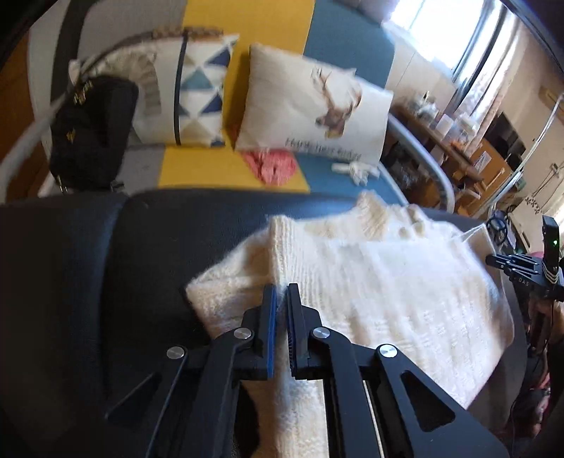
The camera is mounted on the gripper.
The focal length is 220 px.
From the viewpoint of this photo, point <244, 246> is 15.6 centimetres away.
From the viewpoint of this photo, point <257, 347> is 7.3 centimetres away.
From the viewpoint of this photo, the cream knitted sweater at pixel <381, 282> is 15.8 centimetres away.
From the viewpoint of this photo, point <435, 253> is 21.1 centimetres away.
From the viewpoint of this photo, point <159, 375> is 5.3 centimetres away.
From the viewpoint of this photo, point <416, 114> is 88.4 centimetres away.
